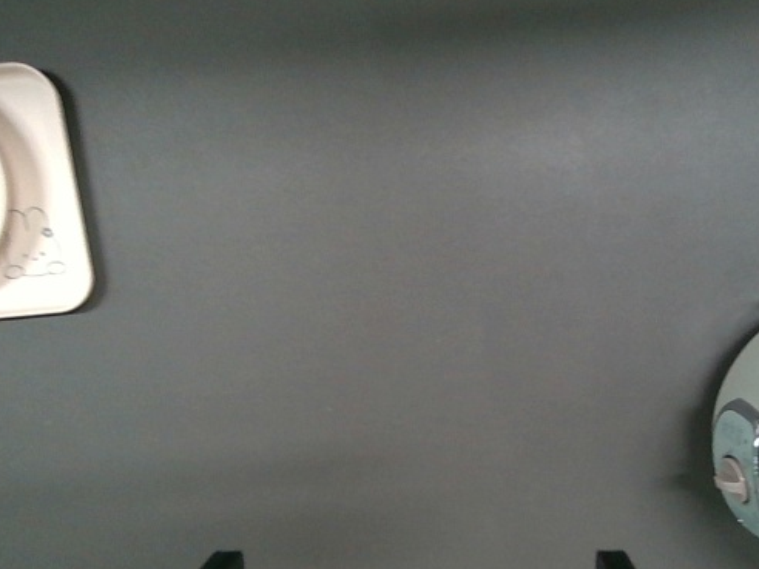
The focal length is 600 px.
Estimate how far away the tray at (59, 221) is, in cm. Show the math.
Actual size: about 22.9 cm
Edges: (22, 63), (22, 315)
Apparent size = 315 - 63 = 252 px
Distance = focal length * actual size / apparent size = 600 * 22.9 / 252 = 54.5 cm
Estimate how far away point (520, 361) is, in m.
0.57
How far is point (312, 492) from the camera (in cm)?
59.9
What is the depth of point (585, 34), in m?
0.53
